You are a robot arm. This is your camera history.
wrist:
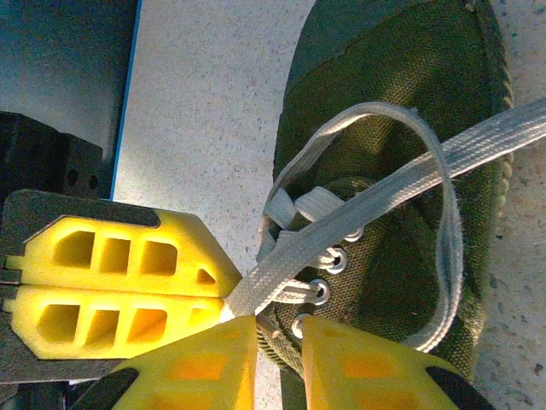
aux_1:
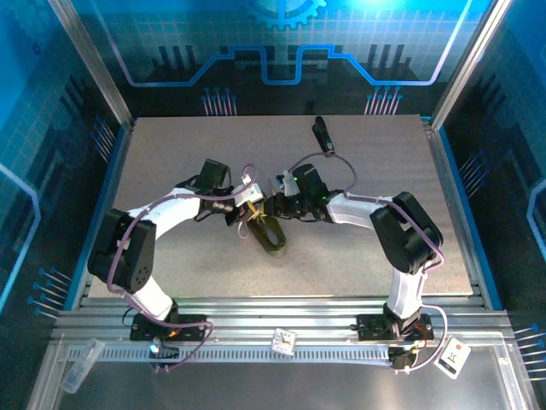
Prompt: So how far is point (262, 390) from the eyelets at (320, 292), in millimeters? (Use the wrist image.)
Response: 149 mm

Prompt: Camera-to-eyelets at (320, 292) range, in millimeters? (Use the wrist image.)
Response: 108 mm

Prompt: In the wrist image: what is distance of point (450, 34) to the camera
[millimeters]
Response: 98 mm

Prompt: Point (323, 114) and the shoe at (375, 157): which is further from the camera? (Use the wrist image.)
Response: Point (323, 114)

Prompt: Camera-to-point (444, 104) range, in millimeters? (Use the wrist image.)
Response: 98 mm

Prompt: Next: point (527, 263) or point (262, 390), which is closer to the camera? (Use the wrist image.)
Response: Point (527, 263)

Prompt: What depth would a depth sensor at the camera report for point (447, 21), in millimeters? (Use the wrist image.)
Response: 99 mm

